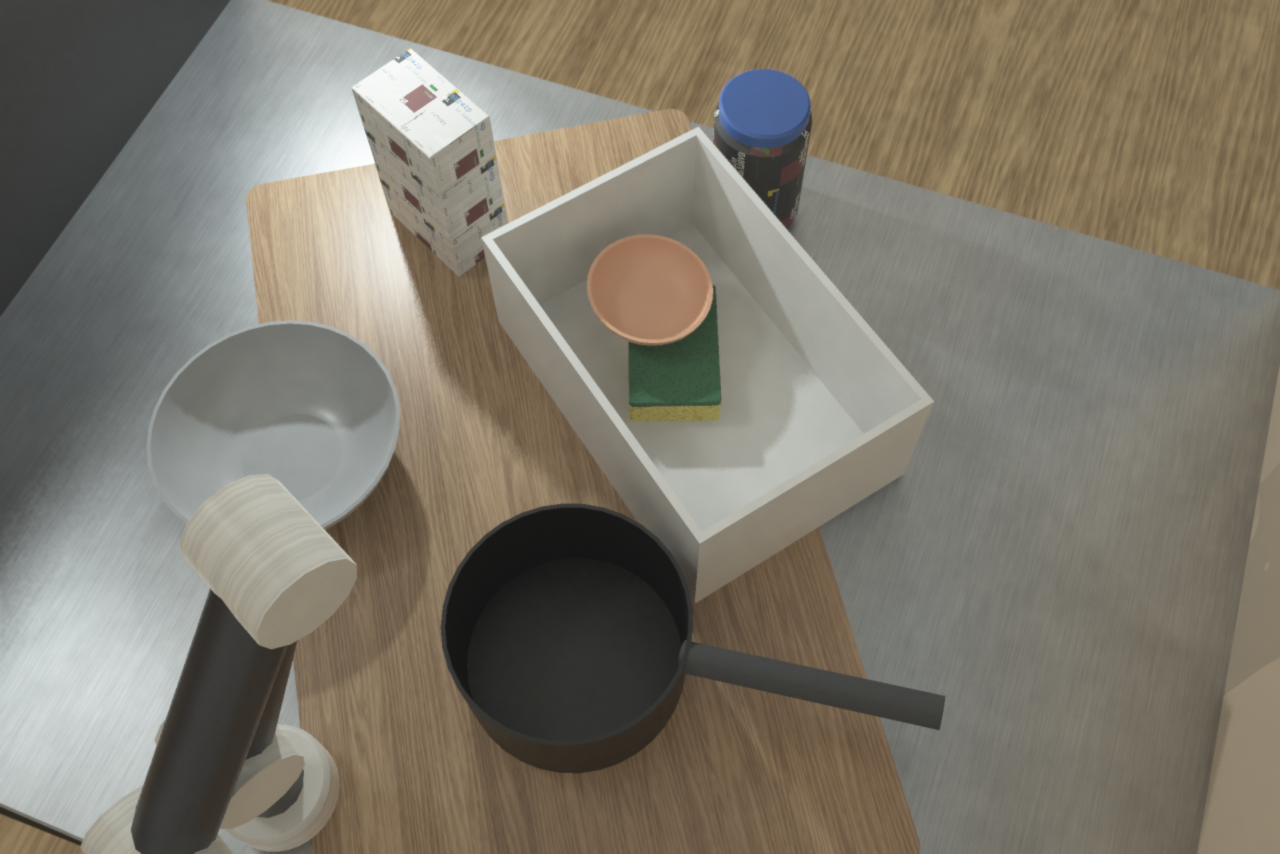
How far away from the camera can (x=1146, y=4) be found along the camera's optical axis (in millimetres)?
2173

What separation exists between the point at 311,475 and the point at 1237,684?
70.9cm

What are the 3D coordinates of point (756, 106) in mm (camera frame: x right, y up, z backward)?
(93, 255, -990)

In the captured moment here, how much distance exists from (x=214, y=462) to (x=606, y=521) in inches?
13.10

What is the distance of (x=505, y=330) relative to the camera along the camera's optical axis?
1.054 m

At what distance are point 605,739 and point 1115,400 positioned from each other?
516 mm

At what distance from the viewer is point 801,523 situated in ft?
3.069

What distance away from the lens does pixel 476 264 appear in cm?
108.8

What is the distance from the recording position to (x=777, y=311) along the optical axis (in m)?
1.033

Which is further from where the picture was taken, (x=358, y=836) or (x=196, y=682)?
(x=358, y=836)

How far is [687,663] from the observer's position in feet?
2.708

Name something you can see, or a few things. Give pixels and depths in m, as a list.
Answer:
- pot [604, 643]: 0.924 m
- jar [766, 136]: 0.977 m

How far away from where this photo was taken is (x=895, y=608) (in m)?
0.940

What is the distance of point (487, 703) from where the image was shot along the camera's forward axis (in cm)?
90.4

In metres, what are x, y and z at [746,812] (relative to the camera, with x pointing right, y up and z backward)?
(0.074, -0.269, -0.871)

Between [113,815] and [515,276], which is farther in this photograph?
[515,276]

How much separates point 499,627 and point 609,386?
0.221 metres

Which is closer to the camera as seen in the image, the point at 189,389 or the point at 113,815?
the point at 113,815
